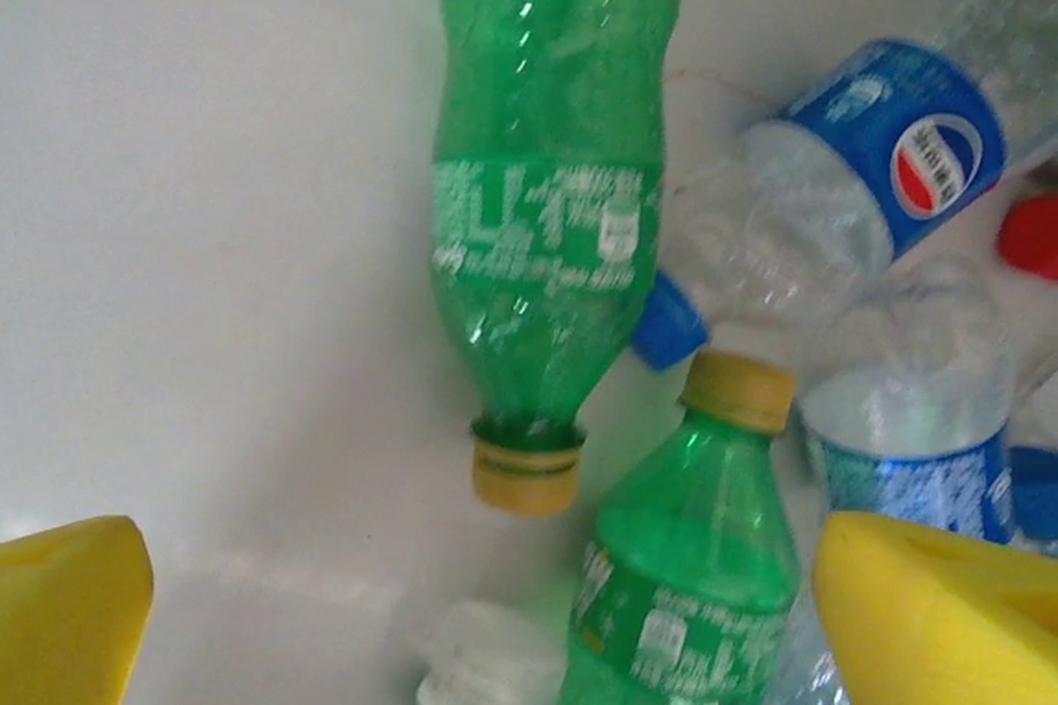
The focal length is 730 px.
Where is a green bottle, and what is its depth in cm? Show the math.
Position in the image: (558, 250)
Opposite edges: (432, 186), (661, 195)
Apparent size = √((661 − 432)² + (195 − 186)²) = 229 px
True size ≈ 5.6 cm
Depth = focal length × true size ÷ apparent size = 730 × 5.6 ÷ 229 = 17.9 cm
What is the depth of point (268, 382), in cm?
21.5
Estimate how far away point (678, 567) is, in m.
0.200
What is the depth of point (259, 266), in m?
0.209
